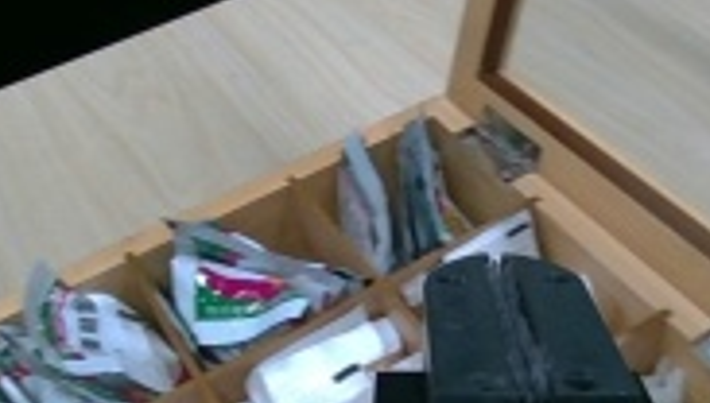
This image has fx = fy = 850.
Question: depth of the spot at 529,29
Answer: About 33.2 centimetres from the camera.

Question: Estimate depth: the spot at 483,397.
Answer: 7.8 centimetres from the camera.

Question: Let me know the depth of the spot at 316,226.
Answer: About 33.7 centimetres from the camera.

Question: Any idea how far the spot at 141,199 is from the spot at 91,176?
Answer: Estimated: 4.1 centimetres.

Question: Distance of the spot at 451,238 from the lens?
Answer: The camera is 31.5 centimetres from the spot at 451,238.

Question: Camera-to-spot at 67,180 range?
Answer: 48.7 centimetres.

